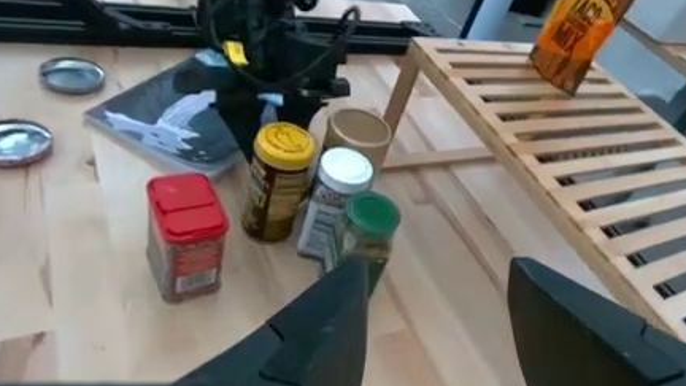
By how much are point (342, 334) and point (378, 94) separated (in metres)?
0.677

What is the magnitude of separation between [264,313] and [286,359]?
0.386m

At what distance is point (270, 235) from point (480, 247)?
8.97 inches

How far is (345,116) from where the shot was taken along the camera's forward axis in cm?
47.6

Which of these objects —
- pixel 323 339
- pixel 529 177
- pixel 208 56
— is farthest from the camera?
pixel 208 56

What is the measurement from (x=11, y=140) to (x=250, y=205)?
0.737ft

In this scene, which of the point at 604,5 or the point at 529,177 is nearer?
the point at 529,177

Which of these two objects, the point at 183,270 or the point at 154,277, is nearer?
the point at 183,270

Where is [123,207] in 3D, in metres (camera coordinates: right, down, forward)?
(-0.194, 0.013, 0.482)

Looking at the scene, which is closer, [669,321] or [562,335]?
[562,335]

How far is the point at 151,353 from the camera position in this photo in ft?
1.289

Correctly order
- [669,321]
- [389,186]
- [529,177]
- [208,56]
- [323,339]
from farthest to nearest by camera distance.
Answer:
[389,186], [208,56], [529,177], [669,321], [323,339]

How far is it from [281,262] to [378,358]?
122 mm

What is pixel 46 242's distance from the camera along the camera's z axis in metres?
0.440

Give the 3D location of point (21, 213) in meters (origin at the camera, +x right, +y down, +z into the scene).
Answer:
(-0.263, 0.017, 0.454)

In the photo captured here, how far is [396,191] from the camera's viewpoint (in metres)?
0.589

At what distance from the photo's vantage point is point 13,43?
61.0 cm

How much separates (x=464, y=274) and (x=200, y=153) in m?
0.294

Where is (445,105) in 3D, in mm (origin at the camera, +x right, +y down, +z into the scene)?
(153, -129, 757)

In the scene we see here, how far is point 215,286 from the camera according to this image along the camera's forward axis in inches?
17.14

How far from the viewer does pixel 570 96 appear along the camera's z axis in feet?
1.637

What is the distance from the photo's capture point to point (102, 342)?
0.391 m

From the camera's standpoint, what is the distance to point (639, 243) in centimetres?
35.3
